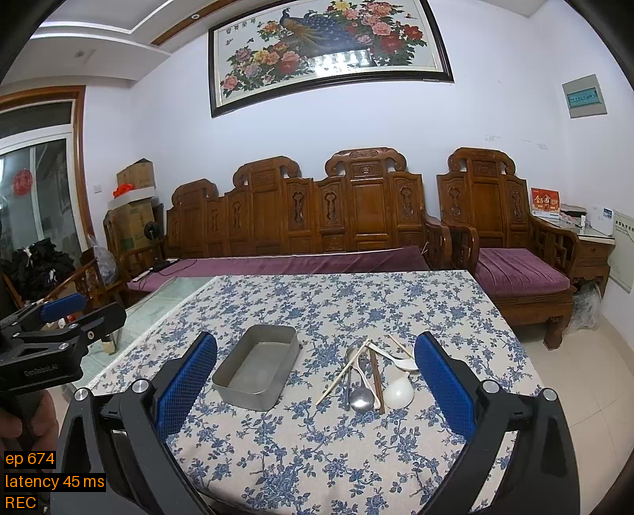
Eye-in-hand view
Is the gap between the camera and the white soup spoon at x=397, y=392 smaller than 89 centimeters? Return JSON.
{"result": true}
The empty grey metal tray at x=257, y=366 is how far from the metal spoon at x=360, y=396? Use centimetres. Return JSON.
{"result_cm": 23.6}
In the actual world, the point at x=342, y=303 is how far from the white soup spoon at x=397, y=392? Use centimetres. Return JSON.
{"result_cm": 38.0}
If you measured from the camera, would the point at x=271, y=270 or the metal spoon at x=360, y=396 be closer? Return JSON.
{"result": "metal spoon at x=360, y=396"}
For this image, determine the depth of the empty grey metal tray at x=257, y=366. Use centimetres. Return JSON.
{"result_cm": 49.9}
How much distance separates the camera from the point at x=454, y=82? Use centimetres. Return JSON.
{"result_cm": 107.1}
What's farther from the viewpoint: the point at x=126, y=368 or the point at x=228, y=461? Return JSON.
{"result": "point at x=126, y=368"}
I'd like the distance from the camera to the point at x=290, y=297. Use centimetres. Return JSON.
{"result_cm": 79.4}
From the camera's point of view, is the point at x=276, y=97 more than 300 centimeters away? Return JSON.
{"result": false}
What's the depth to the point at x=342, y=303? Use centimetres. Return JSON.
{"result_cm": 72.4}
